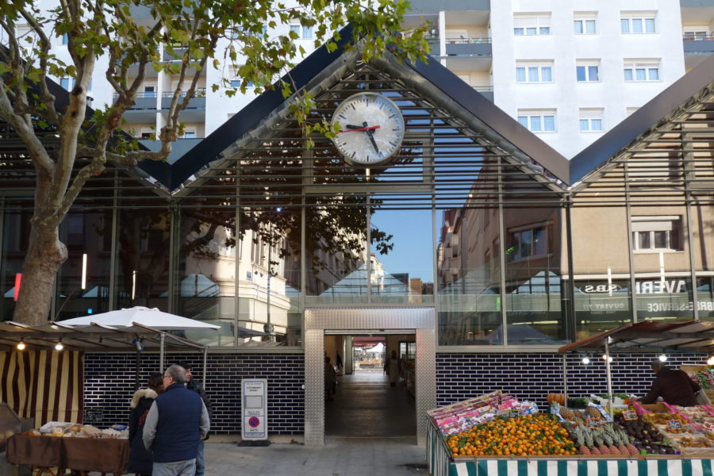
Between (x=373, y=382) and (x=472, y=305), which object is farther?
(x=373, y=382)

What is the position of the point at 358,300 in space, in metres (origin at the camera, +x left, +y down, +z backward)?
(-0.03, 1.09, -11.91)

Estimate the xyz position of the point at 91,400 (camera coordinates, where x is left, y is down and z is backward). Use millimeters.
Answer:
(4660, 2849, -11961)

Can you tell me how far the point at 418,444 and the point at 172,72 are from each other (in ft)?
23.2

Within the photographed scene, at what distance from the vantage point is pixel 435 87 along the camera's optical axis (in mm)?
11414

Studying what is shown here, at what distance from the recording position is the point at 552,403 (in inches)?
429

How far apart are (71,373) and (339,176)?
5.46m

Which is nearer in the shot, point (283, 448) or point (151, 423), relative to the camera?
point (151, 423)

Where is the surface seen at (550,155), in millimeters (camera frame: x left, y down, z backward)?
(-3335, -1425, -11711)

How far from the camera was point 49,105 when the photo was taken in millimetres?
9031

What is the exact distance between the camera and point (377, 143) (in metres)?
11.7

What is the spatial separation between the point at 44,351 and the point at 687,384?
387 inches

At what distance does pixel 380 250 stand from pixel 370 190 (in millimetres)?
1087

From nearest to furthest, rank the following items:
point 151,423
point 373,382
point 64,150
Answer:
point 151,423 < point 64,150 < point 373,382

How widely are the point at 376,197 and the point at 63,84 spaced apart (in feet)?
96.1

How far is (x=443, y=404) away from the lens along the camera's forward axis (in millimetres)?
11617

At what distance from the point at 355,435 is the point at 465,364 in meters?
2.56

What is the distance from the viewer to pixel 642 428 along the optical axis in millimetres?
8047

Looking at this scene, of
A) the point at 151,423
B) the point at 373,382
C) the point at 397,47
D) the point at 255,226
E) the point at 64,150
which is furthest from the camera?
the point at 373,382

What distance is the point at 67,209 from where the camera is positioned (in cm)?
880

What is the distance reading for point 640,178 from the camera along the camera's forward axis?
12000 mm

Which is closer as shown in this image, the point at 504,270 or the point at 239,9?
the point at 239,9

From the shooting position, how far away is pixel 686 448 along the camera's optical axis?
7.46m
